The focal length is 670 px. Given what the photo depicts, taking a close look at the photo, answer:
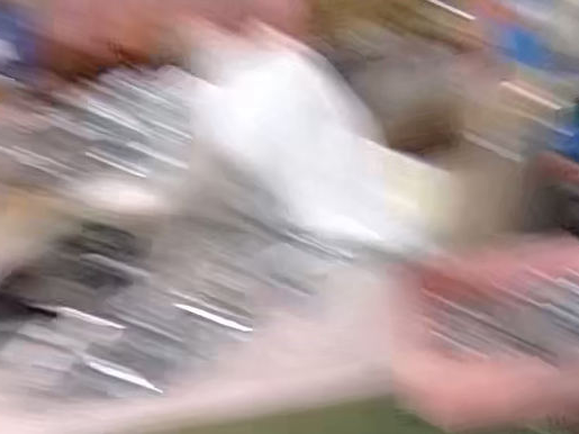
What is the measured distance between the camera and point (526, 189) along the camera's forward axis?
0.556m

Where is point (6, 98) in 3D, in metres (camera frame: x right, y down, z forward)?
(-0.471, -0.197, 1.123)

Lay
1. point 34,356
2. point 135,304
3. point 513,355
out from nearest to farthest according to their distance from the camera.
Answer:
point 513,355, point 34,356, point 135,304

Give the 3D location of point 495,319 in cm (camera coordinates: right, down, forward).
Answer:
(16.3, 8.2, 52.4)

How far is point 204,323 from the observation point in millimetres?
586

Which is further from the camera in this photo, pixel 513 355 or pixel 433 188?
pixel 433 188

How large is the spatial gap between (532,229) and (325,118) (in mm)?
211

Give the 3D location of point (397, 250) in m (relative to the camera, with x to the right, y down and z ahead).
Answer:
(0.101, 0.031, 0.622)

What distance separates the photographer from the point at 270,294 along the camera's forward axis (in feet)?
2.007

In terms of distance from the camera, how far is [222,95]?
2.078 ft

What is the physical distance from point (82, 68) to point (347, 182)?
0.736m

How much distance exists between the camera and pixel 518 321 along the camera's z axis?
521 millimetres

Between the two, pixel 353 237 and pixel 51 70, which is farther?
pixel 51 70

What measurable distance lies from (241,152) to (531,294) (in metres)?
0.297

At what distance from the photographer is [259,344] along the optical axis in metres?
0.563

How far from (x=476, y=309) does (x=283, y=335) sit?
0.161m

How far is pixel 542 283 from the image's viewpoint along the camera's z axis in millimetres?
537

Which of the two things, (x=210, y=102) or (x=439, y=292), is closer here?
(x=439, y=292)

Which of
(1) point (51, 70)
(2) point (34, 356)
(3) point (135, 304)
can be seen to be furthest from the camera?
(1) point (51, 70)

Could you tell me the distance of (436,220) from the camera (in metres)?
0.600

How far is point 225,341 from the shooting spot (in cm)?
57.0

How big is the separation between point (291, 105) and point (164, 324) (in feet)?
0.762

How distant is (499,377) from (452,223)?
0.548ft
